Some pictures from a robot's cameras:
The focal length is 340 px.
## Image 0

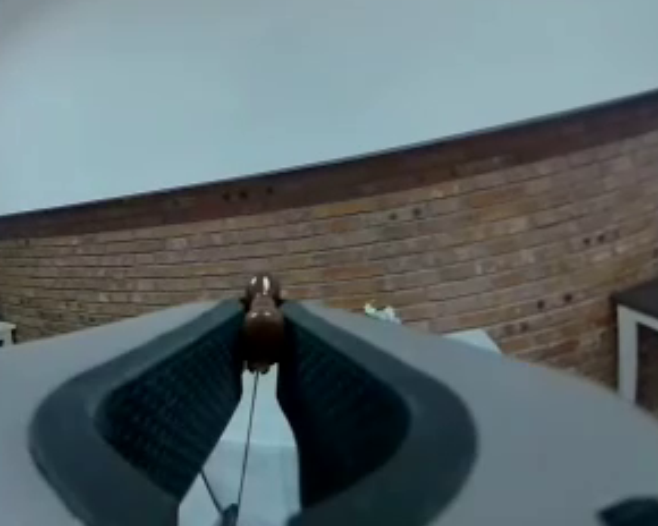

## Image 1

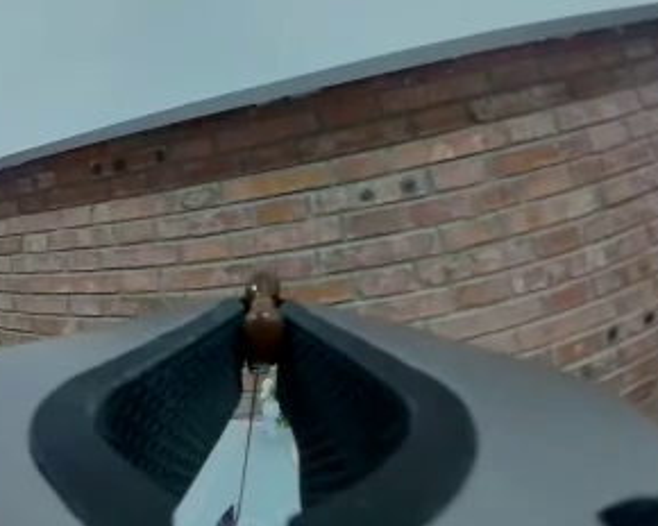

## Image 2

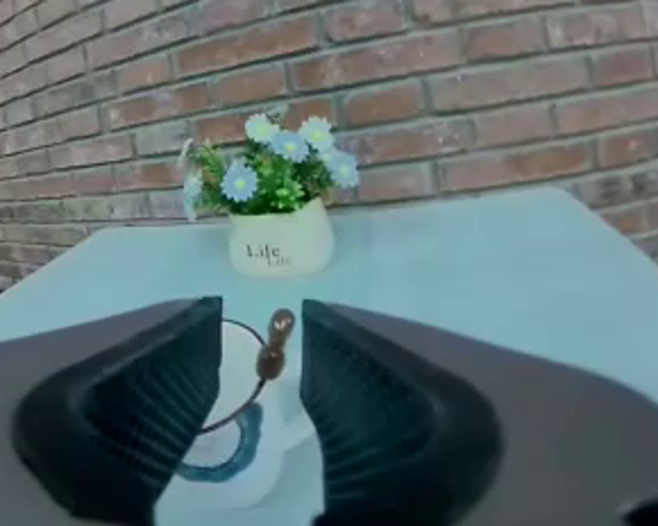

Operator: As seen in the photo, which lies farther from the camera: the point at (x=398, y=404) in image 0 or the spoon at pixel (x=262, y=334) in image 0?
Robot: The spoon at pixel (x=262, y=334) in image 0 is more distant.
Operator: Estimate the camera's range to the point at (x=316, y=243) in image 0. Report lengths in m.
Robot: Looks like 1.30m.
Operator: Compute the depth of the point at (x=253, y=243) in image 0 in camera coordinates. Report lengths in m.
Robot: It's about 1.34m away.
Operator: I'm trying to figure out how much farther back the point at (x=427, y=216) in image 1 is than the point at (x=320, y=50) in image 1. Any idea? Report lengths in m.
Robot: 0.17m behind.
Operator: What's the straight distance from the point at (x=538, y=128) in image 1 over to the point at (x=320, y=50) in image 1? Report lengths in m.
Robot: 0.47m
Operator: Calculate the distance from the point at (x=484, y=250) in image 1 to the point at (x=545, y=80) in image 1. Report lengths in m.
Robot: Straight line: 0.37m.
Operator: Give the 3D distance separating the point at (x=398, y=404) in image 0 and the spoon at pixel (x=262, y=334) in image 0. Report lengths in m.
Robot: I get 0.05m.
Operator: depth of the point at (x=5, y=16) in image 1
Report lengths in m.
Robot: Around 0.51m.
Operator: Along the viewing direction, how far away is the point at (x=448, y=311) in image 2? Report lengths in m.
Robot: Depth: 0.32m.
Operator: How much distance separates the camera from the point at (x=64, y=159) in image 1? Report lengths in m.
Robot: 0.71m or so.
